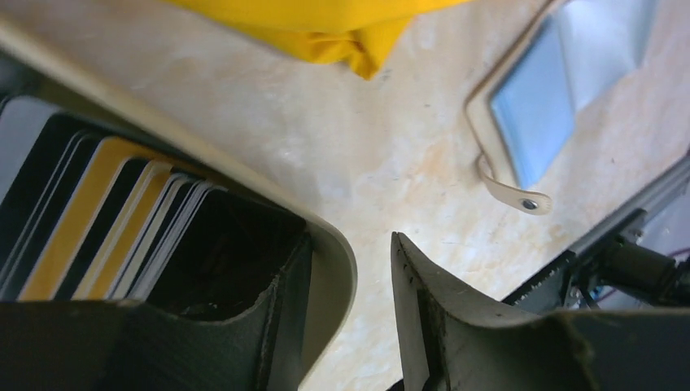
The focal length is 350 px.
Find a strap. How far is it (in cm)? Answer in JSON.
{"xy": [533, 203], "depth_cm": 20.3}
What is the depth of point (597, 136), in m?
0.32
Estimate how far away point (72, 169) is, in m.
0.10
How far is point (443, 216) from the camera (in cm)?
22.6
